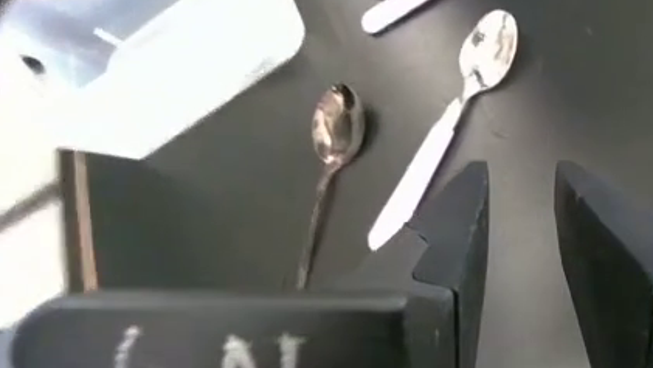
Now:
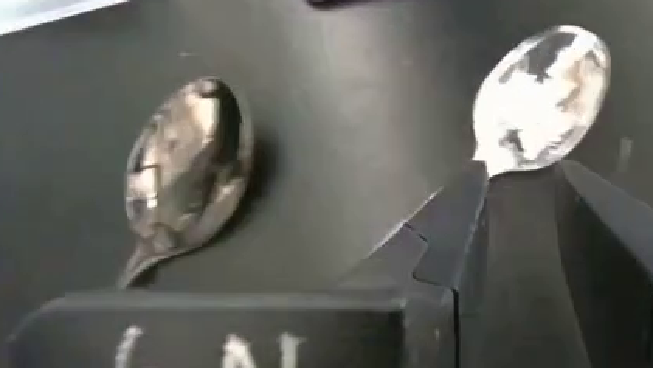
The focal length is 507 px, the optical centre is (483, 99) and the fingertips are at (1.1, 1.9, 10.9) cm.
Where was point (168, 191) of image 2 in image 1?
[332, 132]
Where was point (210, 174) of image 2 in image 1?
[348, 121]
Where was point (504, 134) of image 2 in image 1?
[471, 71]
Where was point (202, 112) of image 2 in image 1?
[337, 98]
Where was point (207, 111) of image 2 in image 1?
[339, 97]
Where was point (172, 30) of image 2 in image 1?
[310, 70]
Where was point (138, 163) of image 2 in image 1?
[316, 123]
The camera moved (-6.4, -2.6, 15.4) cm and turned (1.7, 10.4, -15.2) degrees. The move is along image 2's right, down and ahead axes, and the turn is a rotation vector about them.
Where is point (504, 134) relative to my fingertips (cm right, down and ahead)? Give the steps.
In image 1: (471, 71)
Lens distortion: small
Corrected for the turn = (471, 71) rotated by (-1.7, -10.4, 15.2) degrees = (385, 71)
Shift in x = 385 - 504 = -119 px
Pixels from centre = 385 - 483 = -98 px
Depth = (focal length * move right - pixels from centre * move ahead) / shift = (507 * (-6.4) - (-98) * 15.4) / (-119) = (-3244.8 - (-1509.2)) / (-119) = -1735.6 / (-119) = 14.6 cm
Right of the camera = (x - centre x) * depth / focal length = (504 - 483) * 14.6 / 507 = 0.6 cm
Down from the camera = (y - centre y) * depth / focal length = (134 - 99) * 14.6 / 507 = 1.0 cm
Offset = (right, down, depth) - fingertips = (0.6, 1.0, 14.6) - (1.1, 1.9, 10.9) = (-0.5, -0.9, 3.7) cm
Is that point where the fingertips would close? no
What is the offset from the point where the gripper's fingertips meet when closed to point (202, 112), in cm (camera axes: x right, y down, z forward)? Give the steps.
In image 1: (337, 98)
Lens distortion: small
Corrected for the turn = (337, 98) rotated by (-1.7, -10.4, 15.2) degrees = (236, 60)
Shift in y = 60 - 112 = -52 px
Pixels from centre = 60 - 99 = -39 px
Depth = (focal length * move down - pixels from centre * move ahead) / shift = (507 * (-2.6) - (-39) * 15.4) / (-52) = (-1318.2 - (-600.6)) / (-52) = -717.6 / (-52) = 13.8 cm
Right of the camera = (x - centre x) * depth / focal length = (202 - 483) * 13.8 / 507 = -7.6 cm
Down from the camera = (y - centre y) * depth / focal length = (112 - 99) * 13.8 / 507 = 0.4 cm
Offset = (right, down, depth) - fingertips = (-7.6, 0.4, 13.8) - (1.1, 1.9, 10.9) = (-8.7, -1.5, 2.9) cm
Is that point where the fingertips would close? no
